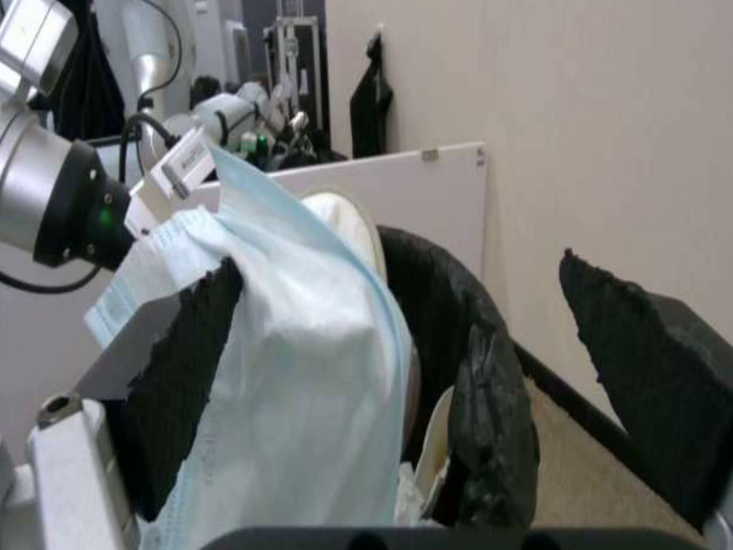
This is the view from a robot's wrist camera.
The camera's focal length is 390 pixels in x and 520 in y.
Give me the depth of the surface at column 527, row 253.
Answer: About 912 millimetres.
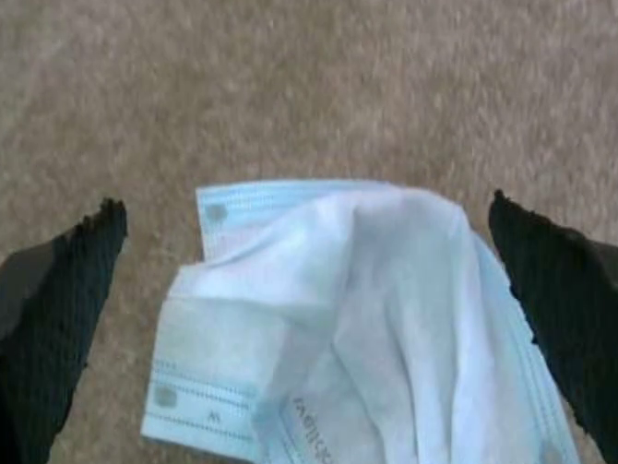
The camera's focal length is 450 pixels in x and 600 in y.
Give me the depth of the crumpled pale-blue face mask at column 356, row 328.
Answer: About 152 millimetres.
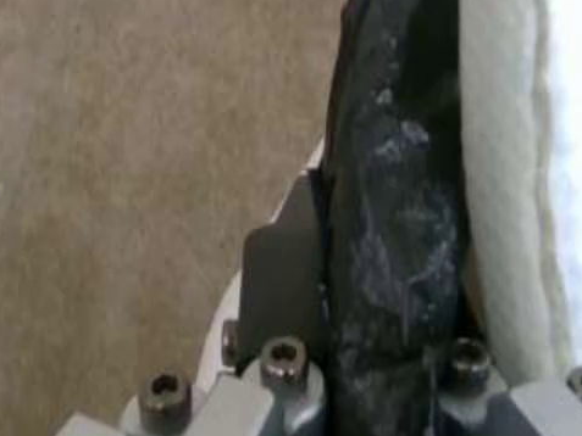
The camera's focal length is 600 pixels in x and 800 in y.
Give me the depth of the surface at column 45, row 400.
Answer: About 501 millimetres.
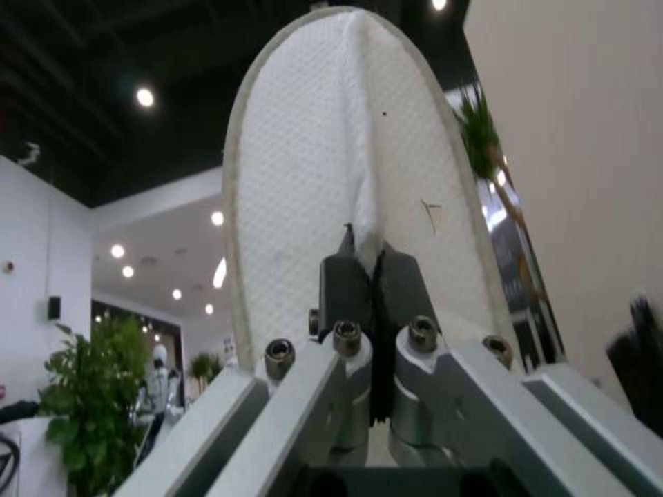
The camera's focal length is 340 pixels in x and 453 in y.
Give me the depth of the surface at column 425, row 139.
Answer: About 170 millimetres.
